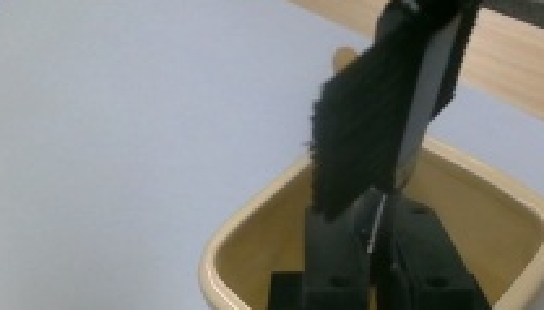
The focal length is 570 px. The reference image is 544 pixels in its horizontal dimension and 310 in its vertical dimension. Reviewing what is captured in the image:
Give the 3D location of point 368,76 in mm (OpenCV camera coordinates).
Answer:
(13, -10, 73)

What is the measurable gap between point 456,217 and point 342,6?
33.6 cm

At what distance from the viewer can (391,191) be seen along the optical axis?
8.5cm

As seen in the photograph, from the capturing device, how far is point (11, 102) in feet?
1.460

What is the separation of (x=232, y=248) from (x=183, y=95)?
25.2 centimetres

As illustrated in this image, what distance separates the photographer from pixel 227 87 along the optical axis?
1.314 feet

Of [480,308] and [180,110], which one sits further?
[180,110]

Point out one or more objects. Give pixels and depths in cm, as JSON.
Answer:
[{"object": "cup", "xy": [503, 235], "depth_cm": 16.4}]

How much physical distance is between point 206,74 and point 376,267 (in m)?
0.340

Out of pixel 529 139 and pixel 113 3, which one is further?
pixel 113 3

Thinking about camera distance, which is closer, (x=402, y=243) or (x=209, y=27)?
(x=402, y=243)

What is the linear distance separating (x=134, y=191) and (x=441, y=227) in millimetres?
278

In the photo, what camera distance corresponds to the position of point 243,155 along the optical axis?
0.350 m

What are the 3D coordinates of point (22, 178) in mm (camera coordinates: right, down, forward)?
(-162, 16, 380)

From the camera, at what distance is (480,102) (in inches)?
13.30

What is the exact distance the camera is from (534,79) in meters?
0.372

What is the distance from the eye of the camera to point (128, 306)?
0.290 metres

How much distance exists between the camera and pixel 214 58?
16.90 inches
